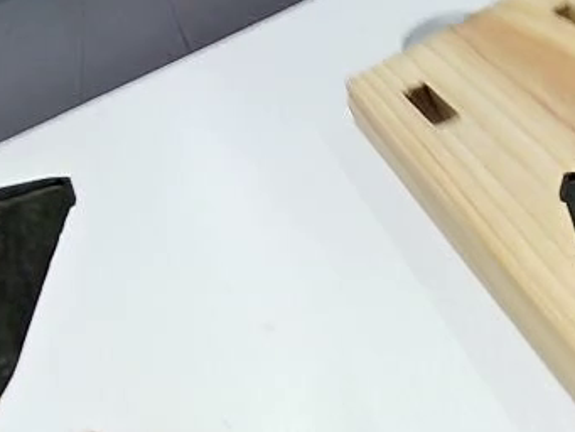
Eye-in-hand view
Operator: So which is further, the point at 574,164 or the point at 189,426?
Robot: the point at 189,426
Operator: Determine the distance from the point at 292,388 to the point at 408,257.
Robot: 7.5 cm
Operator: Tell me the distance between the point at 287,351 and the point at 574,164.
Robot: 13.9 cm
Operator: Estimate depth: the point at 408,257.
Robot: 23.0 cm
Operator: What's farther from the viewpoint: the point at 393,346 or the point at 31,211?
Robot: the point at 393,346
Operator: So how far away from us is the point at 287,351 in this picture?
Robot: 22.2 cm
